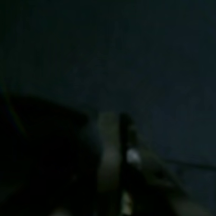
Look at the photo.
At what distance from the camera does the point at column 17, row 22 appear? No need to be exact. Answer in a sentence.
The point at column 17, row 22 sits about 8 inches away.
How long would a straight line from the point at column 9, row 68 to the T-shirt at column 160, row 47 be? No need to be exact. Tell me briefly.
approx 5 inches
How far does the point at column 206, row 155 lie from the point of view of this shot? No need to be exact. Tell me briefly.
Roughly 10 inches from the viewpoint.
